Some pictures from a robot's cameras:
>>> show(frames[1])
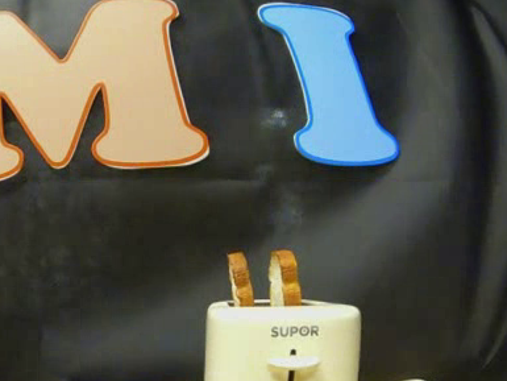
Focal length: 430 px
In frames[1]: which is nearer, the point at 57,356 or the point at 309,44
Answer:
the point at 57,356
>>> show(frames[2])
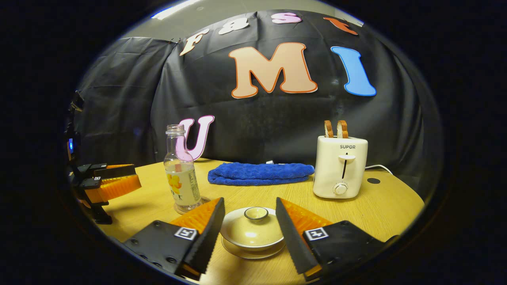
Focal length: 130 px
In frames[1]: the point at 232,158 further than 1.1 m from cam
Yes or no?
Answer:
no
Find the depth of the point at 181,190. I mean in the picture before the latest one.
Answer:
about 0.581 m
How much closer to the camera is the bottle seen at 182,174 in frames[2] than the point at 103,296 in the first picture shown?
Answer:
0.335 m
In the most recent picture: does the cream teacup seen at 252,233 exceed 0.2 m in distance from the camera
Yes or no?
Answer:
no
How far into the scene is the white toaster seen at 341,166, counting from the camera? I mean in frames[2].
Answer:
about 0.236 m
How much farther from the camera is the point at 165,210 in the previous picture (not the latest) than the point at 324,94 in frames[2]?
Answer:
0.139 m
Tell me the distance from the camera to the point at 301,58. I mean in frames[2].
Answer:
about 0.421 m
